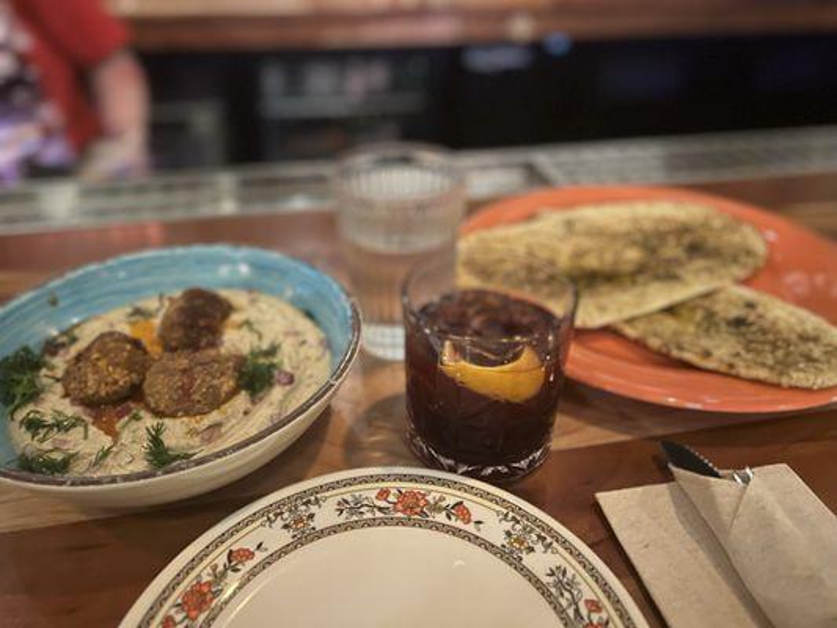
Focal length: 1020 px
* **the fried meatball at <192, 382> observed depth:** 47.1 cm
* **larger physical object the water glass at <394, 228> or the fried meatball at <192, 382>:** the water glass
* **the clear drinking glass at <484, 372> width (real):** 7.1 cm
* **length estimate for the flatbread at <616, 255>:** 18.8 cm
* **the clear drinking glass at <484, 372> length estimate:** 10.0 cm
